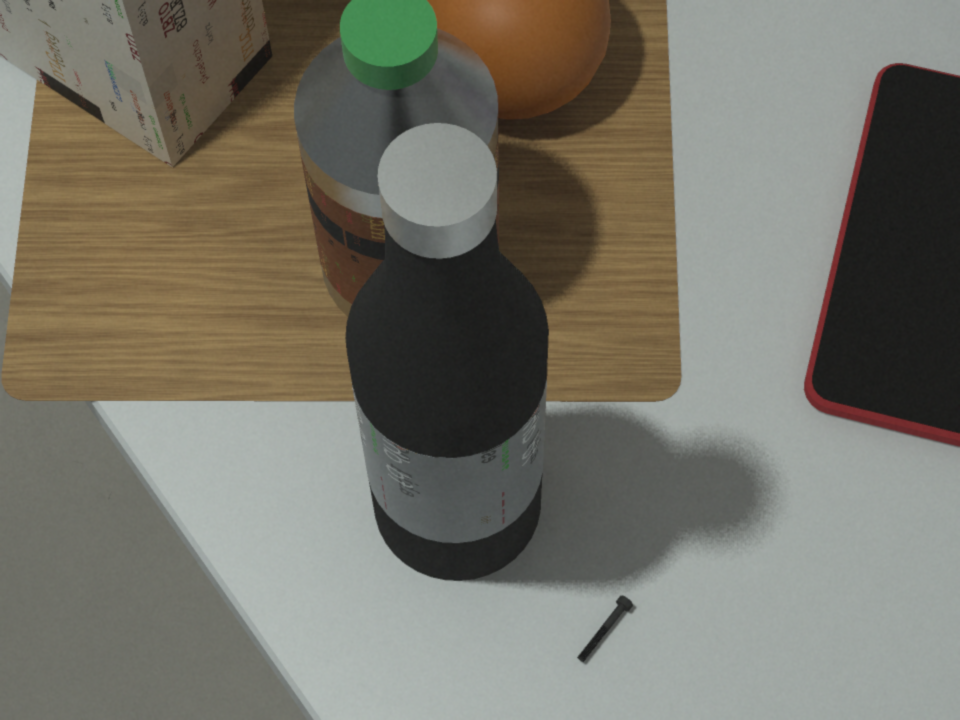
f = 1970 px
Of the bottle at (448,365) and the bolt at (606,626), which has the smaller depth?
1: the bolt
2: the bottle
2: the bottle
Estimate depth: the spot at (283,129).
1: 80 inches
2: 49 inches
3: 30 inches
3: 30 inches
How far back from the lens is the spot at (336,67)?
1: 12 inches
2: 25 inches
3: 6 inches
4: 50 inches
2: 25 inches
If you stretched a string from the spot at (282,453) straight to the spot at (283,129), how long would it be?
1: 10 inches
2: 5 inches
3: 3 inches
2: 5 inches
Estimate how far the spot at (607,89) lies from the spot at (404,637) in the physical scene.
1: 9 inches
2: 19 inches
1: 9 inches
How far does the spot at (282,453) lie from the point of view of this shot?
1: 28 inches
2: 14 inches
1: 28 inches
